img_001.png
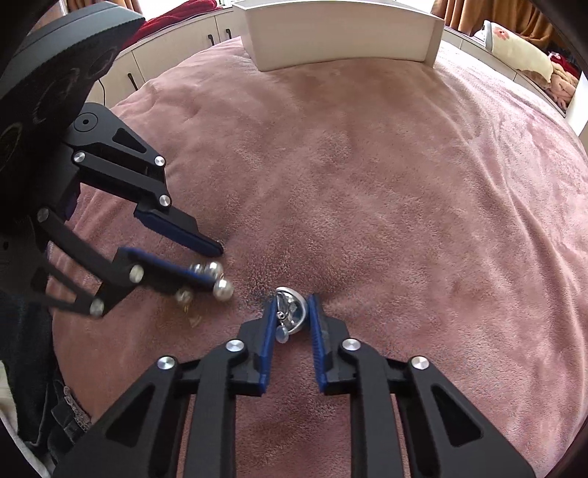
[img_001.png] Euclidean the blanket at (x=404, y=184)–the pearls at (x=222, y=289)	13.2 centimetres
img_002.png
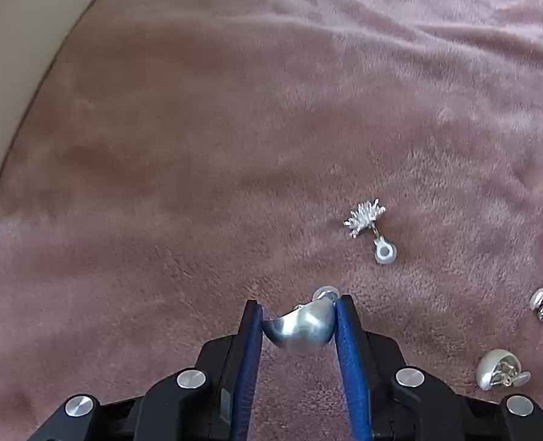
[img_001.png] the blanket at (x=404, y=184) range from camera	13.6 centimetres
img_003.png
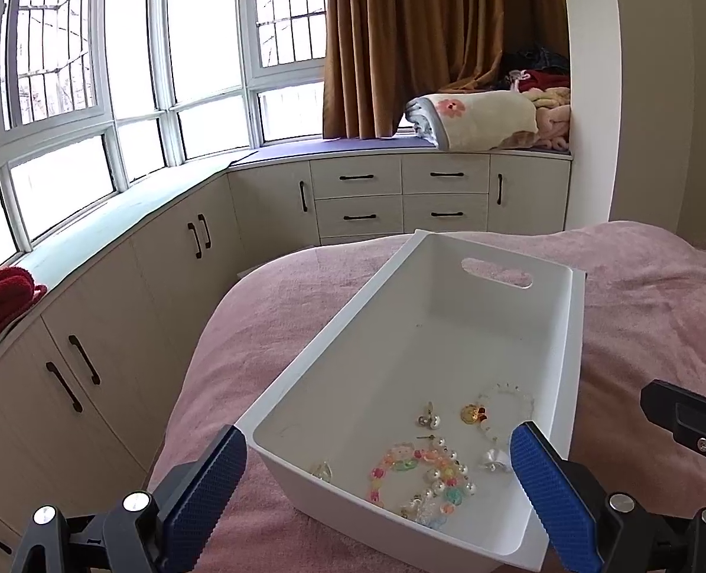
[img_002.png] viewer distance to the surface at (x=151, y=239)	15.6 centimetres
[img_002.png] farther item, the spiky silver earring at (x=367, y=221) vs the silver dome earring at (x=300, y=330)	the spiky silver earring
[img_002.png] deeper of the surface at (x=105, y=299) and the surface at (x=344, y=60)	the surface at (x=344, y=60)
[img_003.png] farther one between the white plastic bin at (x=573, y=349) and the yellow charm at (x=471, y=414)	the yellow charm
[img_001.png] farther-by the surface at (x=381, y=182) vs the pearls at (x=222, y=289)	2.1 centimetres
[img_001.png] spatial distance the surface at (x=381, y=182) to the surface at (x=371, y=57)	24.7 centimetres
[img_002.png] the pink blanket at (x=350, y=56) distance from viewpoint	20.0 centimetres
